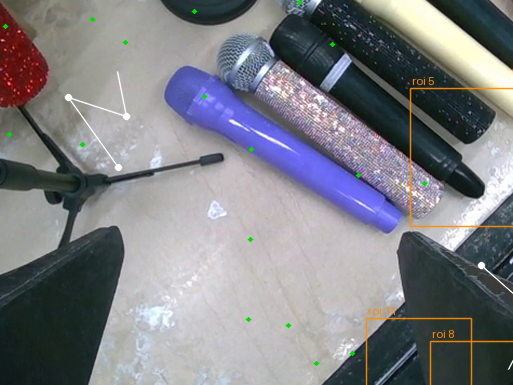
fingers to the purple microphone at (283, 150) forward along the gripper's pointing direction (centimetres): 19.5
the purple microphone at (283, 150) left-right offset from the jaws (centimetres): 0.8 right
